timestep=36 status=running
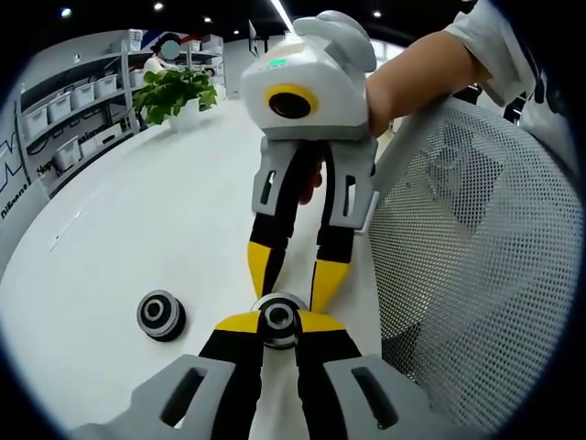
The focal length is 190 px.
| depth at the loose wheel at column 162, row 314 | 112 mm |
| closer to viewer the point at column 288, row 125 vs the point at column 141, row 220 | the point at column 288, row 125 |
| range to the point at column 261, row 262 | 138 mm |
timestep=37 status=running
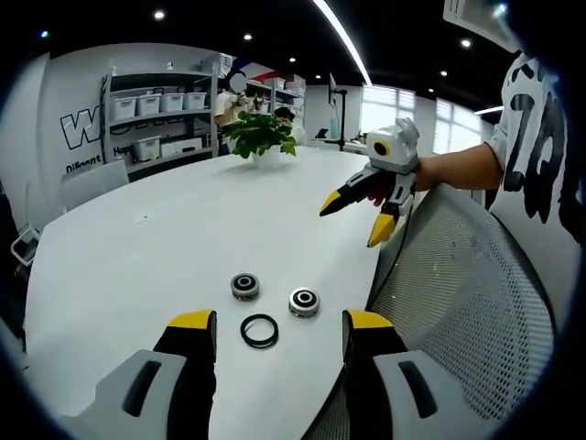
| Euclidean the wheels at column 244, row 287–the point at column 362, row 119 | 5599 mm |
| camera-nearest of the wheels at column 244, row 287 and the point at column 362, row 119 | the wheels at column 244, row 287 |
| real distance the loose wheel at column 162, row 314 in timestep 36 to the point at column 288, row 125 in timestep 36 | 159 mm |
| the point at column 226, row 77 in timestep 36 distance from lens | 3563 mm |
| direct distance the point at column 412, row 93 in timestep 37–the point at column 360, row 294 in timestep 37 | 5886 mm |
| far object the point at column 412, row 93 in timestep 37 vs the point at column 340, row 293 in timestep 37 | the point at column 412, row 93 in timestep 37 |
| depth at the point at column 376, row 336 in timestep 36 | 121 mm |
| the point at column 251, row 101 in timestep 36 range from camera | 89 mm |
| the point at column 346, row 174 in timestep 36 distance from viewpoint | 117 mm |
